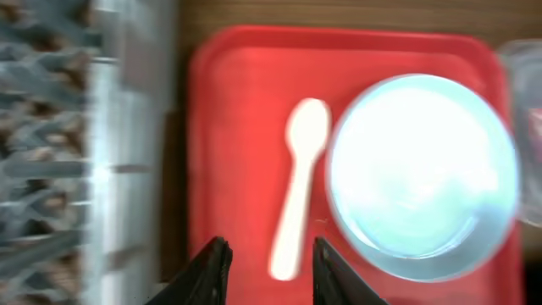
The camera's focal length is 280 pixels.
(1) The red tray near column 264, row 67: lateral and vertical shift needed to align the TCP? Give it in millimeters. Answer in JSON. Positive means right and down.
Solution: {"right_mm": -6, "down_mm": -32}
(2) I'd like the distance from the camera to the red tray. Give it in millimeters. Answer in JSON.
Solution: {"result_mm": 251}
